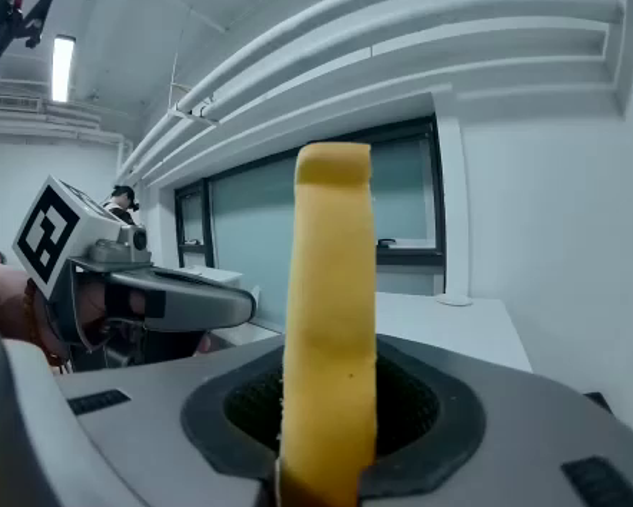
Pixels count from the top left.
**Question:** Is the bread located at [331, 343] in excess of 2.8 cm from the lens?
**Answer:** yes

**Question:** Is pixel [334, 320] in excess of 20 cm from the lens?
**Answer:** no

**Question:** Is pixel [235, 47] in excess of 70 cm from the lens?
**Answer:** yes

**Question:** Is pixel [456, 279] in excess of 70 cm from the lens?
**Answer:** yes

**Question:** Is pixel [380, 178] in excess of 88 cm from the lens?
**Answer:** yes

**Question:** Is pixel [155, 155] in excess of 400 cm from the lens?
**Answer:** no

